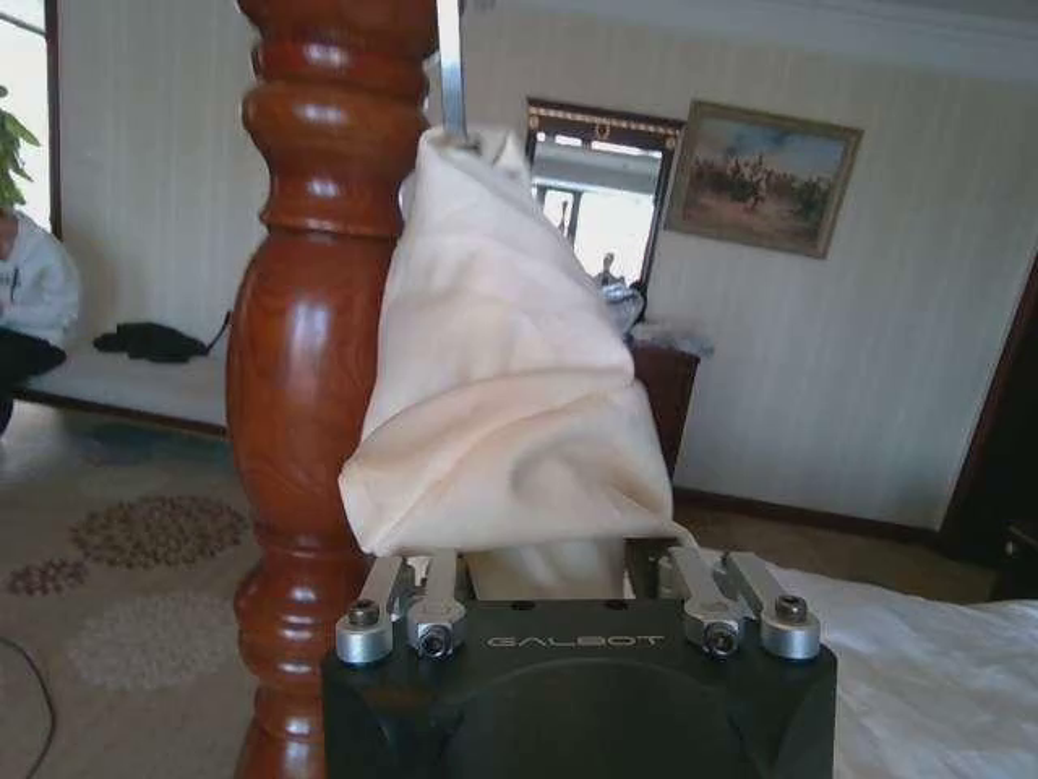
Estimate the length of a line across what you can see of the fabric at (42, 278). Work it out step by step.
Real size ~ 41.9 cm
Opposite edges: (24, 333), (56, 240)
Size in the image = sqrt((56 - 24)**2 + (333 - 240)**2) = 98 px
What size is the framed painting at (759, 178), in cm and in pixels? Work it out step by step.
Real size ~ 80.1 cm
Opposite edges: (680, 163), (843, 194)
Size in the image = sqrt((843 - 680)**2 + (194 - 163)**2) = 166 px
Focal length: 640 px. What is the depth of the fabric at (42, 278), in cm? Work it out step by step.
Distance from the camera = focal length * real size / size in the image = 640 * 41.9 / 98 = 273.6 cm
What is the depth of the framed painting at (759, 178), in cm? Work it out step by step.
Distance from the camera = focal length * real size / size in the image = 640 * 80.1 / 166 = 308.8 cm
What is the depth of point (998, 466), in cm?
318.4
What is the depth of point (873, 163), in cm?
304.5
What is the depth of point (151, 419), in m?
2.786
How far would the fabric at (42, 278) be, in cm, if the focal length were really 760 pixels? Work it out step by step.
Distance from the camera = focal length * real size / size in the image = 760 * 41.9 / 98 = 324.9 cm
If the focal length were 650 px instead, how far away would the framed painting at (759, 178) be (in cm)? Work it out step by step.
Distance from the camera = focal length * real size / size in the image = 650 * 80.1 / 166 = 313.6 cm
